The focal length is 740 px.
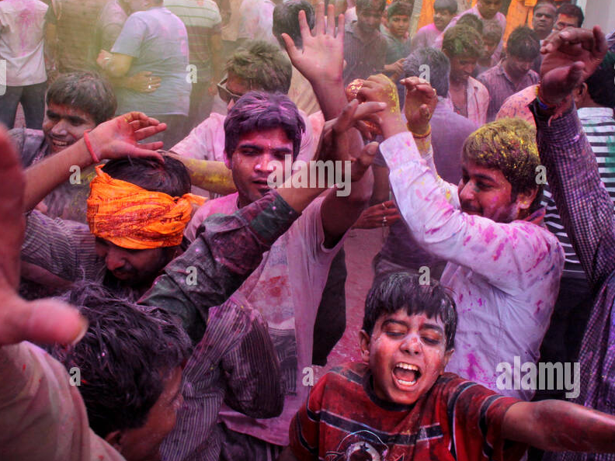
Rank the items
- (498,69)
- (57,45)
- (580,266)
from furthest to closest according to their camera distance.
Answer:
(57,45) → (498,69) → (580,266)

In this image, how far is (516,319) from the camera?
2325 mm

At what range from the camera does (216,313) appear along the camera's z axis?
2.04 m

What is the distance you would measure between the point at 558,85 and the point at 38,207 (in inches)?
77.7

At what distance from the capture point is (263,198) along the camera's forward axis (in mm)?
1871

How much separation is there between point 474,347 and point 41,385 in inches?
60.5

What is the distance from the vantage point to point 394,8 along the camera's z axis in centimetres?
691

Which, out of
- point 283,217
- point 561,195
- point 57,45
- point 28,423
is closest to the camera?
point 28,423

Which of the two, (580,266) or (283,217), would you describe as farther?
(580,266)

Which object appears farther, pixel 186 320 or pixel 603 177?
pixel 603 177

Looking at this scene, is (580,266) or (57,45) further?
(57,45)

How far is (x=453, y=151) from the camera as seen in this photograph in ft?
12.8

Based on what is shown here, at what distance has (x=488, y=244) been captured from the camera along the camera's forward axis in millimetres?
2233

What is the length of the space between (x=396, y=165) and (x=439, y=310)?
0.56m

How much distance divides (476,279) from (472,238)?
231 mm

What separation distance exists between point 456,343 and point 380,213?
2.51ft

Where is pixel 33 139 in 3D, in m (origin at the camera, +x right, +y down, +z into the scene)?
(-1.18, -0.39, 3.17)

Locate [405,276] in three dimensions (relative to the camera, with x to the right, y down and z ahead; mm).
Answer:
(259, 121, 1947)

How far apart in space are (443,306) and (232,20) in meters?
8.09

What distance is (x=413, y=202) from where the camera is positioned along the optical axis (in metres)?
2.24

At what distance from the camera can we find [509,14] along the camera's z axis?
10.4m

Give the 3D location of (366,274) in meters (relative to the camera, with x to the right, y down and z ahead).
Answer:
(0.45, 0.34, 5.70)

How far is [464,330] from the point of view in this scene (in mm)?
2389
